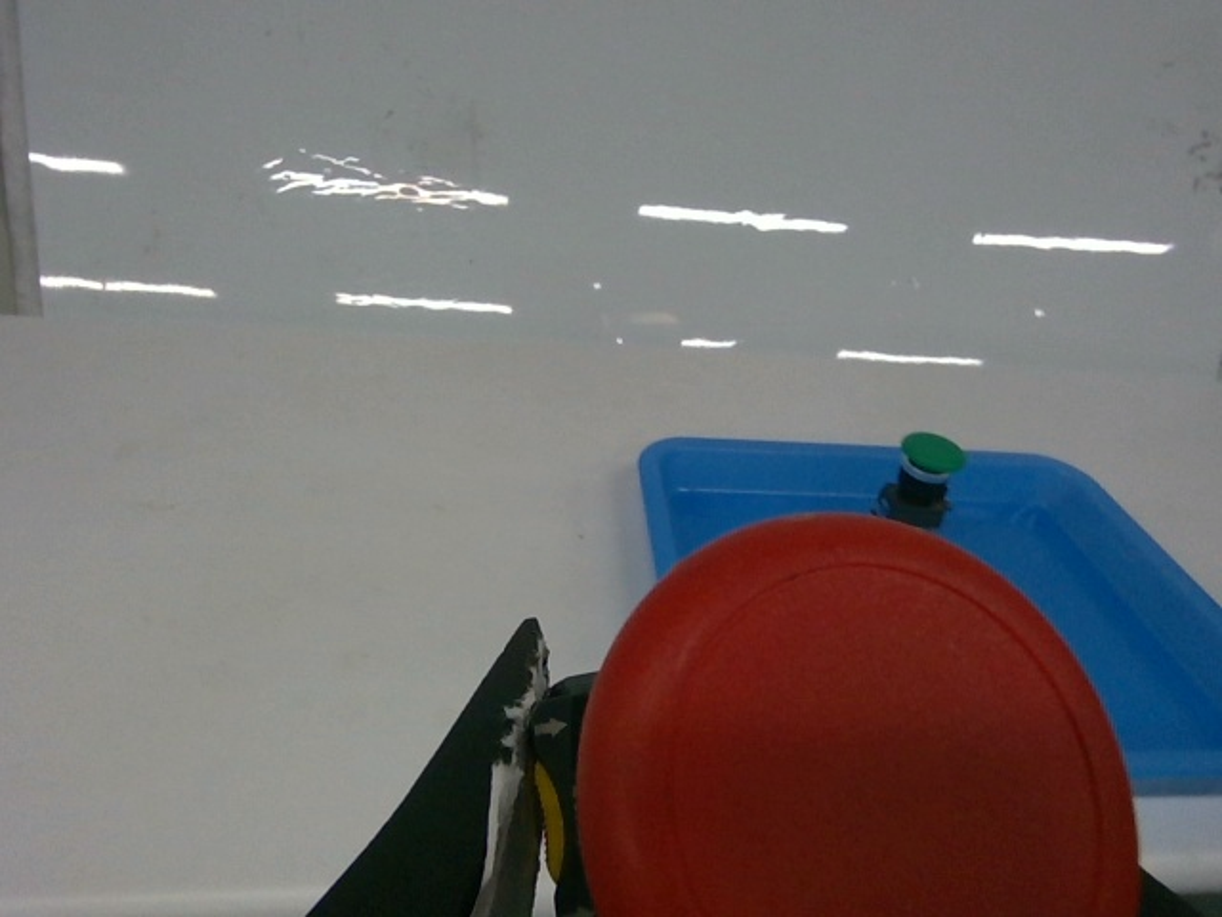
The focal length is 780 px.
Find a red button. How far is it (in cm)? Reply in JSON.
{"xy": [858, 726], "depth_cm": 5.8}
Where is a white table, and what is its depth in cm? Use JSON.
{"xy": [287, 572], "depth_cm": 43.9}
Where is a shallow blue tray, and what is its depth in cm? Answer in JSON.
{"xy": [764, 478], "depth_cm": 53.5}
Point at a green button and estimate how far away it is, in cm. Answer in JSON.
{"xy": [930, 461], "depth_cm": 45.8}
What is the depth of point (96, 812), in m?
0.32
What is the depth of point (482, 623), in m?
0.42
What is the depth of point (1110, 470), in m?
0.62
